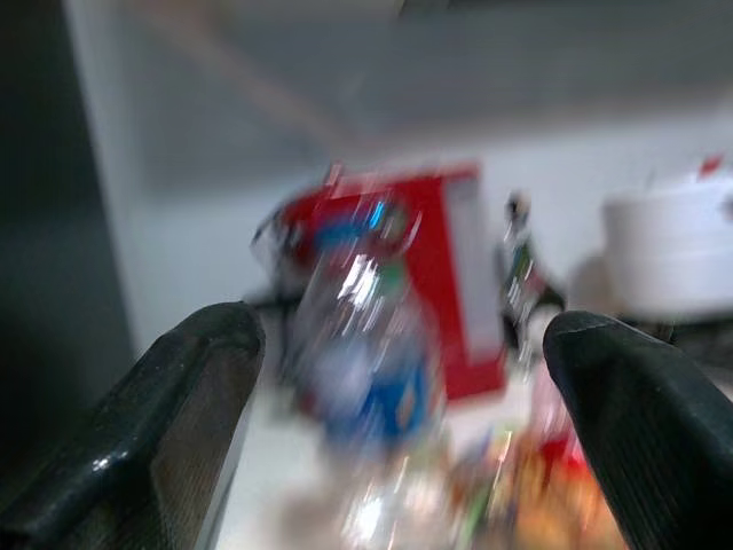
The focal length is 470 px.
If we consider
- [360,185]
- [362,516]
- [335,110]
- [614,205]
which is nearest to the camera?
[362,516]

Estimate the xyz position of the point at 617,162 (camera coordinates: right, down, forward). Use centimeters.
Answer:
(44.7, -20.3, 84.2)

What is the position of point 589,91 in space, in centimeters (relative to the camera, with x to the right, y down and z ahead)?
(39.5, -33.1, 84.1)

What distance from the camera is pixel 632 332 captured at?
0.081m

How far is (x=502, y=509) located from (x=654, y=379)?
0.203 metres

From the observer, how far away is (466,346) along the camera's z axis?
0.546 m

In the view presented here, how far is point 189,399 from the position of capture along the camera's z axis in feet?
0.216

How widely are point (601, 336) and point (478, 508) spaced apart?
19.9 cm

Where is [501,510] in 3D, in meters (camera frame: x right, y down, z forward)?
(0.067, 0.121, 0.239)

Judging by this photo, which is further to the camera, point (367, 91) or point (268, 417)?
point (367, 91)

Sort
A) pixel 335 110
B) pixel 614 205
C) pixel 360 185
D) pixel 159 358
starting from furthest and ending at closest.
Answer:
1. pixel 335 110
2. pixel 614 205
3. pixel 360 185
4. pixel 159 358

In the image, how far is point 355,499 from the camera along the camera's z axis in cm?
23.3

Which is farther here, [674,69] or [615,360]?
[674,69]

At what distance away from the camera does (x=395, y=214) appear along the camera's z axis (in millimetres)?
521

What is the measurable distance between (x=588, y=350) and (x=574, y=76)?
0.903 m

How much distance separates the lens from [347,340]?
0.230 metres

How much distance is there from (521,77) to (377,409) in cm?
78.6

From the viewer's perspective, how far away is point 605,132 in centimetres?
84.2

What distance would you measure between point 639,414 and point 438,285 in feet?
1.536

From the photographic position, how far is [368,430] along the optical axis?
0.225m

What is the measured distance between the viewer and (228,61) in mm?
799

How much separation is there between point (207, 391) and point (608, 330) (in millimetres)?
69

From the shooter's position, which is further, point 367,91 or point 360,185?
point 367,91
